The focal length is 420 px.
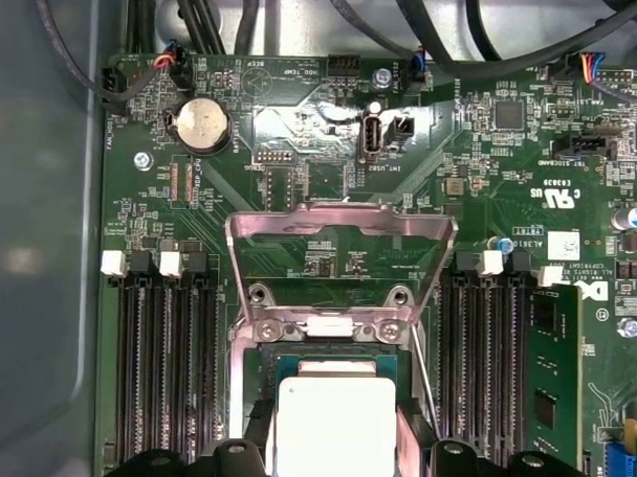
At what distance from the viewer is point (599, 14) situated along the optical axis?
187 millimetres

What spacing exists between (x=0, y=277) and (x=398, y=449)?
137 mm

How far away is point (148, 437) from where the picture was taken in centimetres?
15.8

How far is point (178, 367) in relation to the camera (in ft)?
0.522

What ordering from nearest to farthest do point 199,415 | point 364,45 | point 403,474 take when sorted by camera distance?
point 403,474, point 199,415, point 364,45

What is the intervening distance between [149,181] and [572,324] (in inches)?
6.37

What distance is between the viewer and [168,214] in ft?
0.537

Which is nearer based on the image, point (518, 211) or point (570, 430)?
point (570, 430)

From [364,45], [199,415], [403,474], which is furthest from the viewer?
[364,45]

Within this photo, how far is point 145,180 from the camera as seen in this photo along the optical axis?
6.45 inches

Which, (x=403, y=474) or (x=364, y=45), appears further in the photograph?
(x=364, y=45)

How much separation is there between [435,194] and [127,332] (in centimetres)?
13.3

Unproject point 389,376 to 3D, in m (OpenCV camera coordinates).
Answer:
(0.026, 0.052, 0.155)

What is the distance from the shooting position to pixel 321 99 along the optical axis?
0.168m

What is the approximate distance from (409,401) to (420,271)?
0.049 meters

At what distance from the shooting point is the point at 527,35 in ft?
0.608

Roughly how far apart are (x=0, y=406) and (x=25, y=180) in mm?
65

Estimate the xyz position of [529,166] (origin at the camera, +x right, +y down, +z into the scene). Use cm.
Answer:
(8.6, -2.9, 17.0)

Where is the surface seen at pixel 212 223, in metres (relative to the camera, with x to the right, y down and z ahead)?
(-0.042, -0.006, 0.164)

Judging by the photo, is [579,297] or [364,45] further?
[364,45]

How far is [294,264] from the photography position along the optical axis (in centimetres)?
16.5

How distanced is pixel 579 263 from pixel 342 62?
12.6 cm

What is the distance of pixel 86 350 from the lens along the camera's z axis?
155mm
